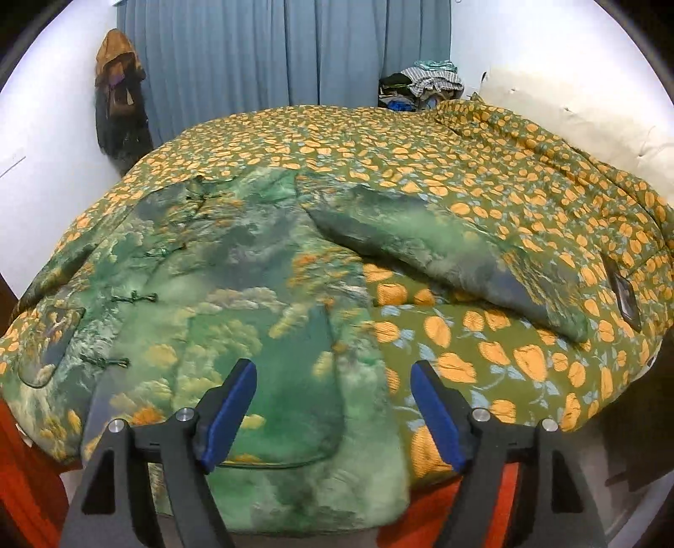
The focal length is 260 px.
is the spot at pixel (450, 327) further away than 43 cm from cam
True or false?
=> False
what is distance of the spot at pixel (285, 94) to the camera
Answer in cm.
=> 179.0
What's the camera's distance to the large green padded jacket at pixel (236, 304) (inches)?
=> 9.6
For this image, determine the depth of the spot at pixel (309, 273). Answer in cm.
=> 28.1
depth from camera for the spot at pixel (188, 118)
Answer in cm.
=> 179.9
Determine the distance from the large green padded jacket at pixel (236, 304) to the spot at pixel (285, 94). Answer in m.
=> 2.368
